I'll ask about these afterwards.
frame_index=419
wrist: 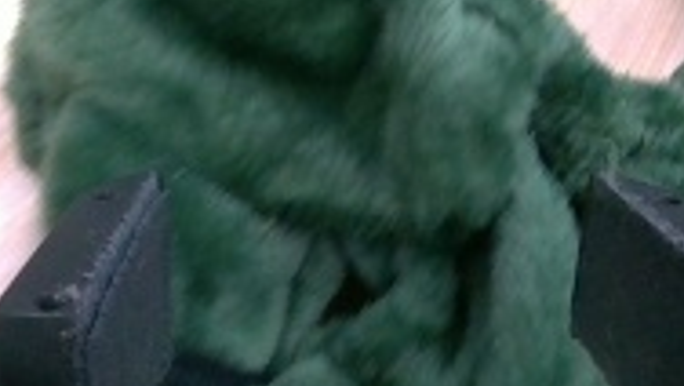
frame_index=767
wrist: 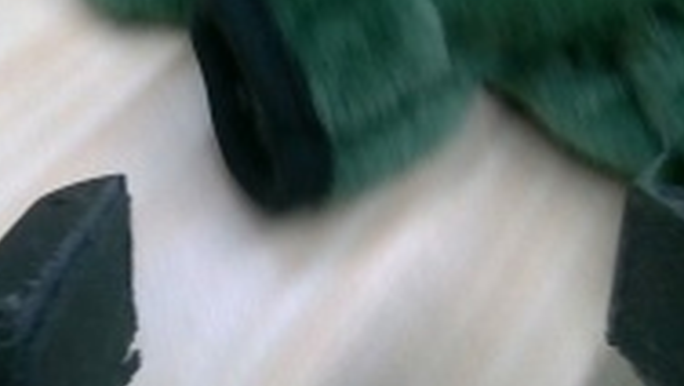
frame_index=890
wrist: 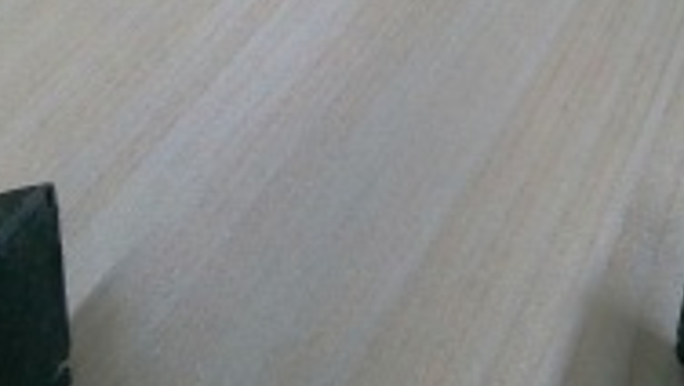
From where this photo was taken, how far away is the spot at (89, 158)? 11.4 cm
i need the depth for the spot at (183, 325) 10.3 cm
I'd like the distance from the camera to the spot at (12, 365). 7.6 cm
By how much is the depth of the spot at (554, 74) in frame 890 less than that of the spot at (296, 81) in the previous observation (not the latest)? 2.3 cm
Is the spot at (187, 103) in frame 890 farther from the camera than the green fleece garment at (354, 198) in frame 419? no
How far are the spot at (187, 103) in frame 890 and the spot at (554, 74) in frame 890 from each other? 5.7 cm
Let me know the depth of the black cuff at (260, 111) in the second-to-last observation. 14.9 cm
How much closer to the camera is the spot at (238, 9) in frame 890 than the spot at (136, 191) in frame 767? 4.7 cm
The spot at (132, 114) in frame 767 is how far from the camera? 18.5 cm
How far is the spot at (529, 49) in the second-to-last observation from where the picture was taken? 16.9 cm
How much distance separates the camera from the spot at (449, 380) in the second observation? 15.8 cm
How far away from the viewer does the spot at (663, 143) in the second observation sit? 16.5 cm
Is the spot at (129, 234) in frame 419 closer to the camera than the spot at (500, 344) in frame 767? yes
